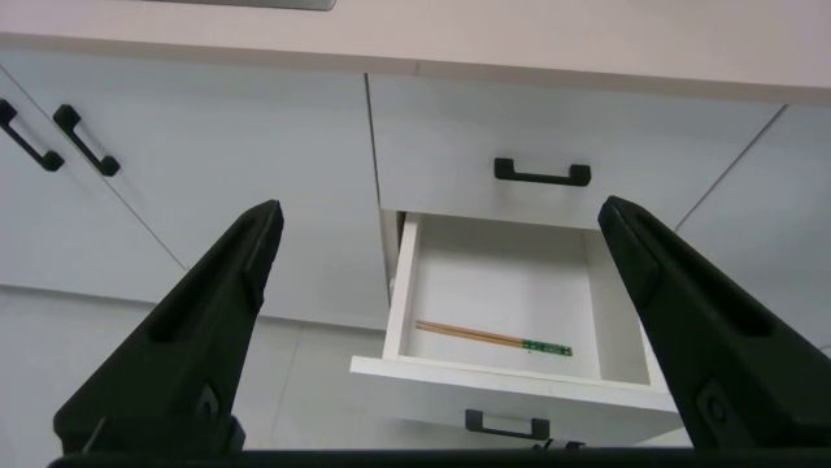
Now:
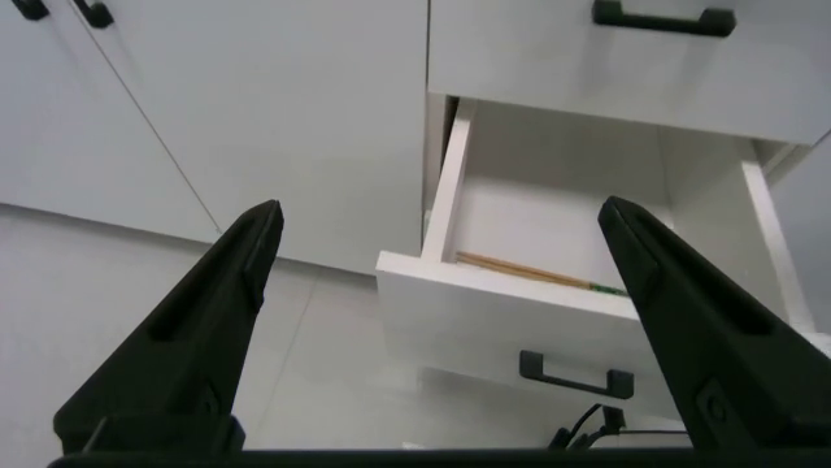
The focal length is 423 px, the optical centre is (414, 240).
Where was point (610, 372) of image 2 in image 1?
[533, 420]
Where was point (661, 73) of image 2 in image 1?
[550, 206]
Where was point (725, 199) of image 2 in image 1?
[620, 271]
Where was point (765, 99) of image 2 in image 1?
hidden
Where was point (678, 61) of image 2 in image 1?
[560, 200]
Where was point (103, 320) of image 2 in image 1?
hidden
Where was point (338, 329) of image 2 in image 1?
[323, 374]
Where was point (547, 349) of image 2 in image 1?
[485, 408]
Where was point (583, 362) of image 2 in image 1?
[517, 413]
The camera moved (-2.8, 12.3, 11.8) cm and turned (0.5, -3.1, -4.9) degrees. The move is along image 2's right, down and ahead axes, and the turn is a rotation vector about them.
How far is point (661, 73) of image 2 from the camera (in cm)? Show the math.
Match in image 1: (550, 206)
Lens distortion: small
With the camera's turn undone = (550, 206) rotated by (-0.5, 3.1, 4.9) degrees = (578, 222)
Parallax in y = 222 - 73 = 149 px
Pixels from centre = 222 - 240 = -18 px
Depth = (focal length * move down - pixels from centre * move ahead) / parallax = (423 * 12.3 - (-18) * 11.8) / 149 = (5202.9 - (-212.4)) / 149 = 5415.3 / 149 = 36.3 cm
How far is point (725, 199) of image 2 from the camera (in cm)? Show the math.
Match in image 1: (620, 271)
Lens distortion: small
With the camera's turn undone = (620, 271) rotated by (-0.5, 3.1, 4.9) degrees = (646, 295)
Parallax in y = 295 - 199 = 96 px
Pixels from centre = 295 - 240 = 55 px
Depth = (focal length * move down - pixels from centre * move ahead) / parallax = (423 * 12.3 - 55 * 11.8) / 96 = (5202.9 - 649) / 96 = 4553.9 / 96 = 47.4 cm
